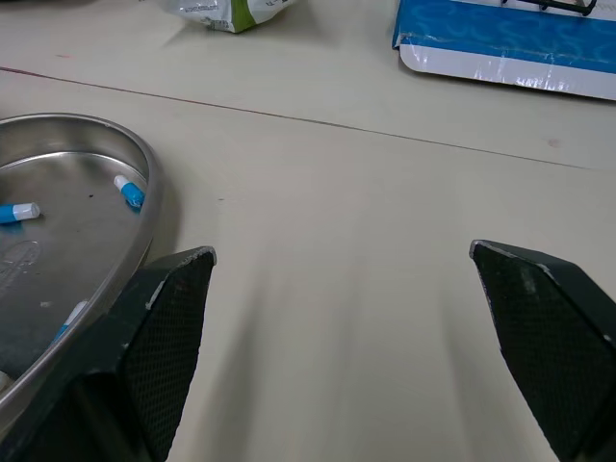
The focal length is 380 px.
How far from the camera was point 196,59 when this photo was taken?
29.3 centimetres

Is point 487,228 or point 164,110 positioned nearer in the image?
point 487,228

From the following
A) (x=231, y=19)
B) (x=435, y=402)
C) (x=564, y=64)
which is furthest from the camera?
(x=231, y=19)

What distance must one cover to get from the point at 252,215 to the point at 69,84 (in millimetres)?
181

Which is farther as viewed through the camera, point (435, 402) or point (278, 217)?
point (278, 217)

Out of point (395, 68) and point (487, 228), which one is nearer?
point (487, 228)

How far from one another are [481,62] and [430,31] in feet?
0.15

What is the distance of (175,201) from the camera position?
0.608 ft

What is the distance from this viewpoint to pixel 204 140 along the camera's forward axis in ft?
0.72

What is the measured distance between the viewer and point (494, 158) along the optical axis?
23.1 centimetres

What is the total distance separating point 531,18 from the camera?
290 mm

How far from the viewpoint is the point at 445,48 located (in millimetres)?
283

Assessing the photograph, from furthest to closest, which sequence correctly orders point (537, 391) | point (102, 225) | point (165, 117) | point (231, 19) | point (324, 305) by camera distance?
point (231, 19) → point (165, 117) → point (102, 225) → point (324, 305) → point (537, 391)

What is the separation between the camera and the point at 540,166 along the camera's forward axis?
9.01 inches

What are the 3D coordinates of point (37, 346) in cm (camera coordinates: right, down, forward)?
(-9.8, 4.1, 13.5)

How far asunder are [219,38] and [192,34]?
0.085ft

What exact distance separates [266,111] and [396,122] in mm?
87

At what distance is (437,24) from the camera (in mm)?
286

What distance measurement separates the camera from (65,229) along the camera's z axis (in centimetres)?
17.3

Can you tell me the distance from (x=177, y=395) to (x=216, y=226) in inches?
4.24

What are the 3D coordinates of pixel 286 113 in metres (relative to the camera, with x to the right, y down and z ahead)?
(-0.015, -0.079, 0.249)

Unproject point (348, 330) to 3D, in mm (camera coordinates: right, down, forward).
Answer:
(15, 38, 144)

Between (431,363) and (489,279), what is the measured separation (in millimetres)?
56
